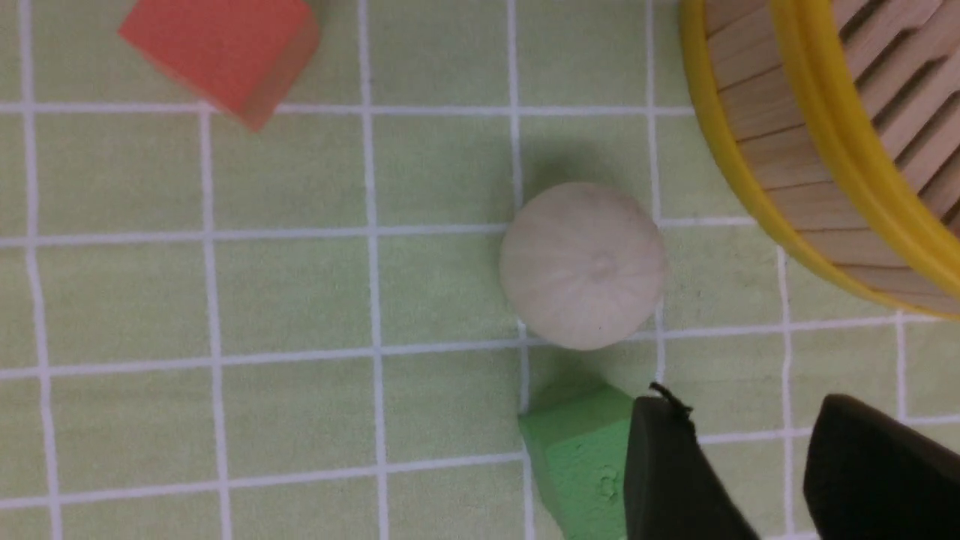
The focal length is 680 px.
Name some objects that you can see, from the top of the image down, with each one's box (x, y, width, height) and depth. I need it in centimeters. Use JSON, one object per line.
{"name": "red block", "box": [119, 0, 201, 131], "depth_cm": 17.2}
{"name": "yellow basket", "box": [681, 0, 279, 319], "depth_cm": 18.2}
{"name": "white round object", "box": [500, 182, 167, 168], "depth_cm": 19.4}
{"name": "green block", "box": [520, 386, 113, 154], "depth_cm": 19.4}

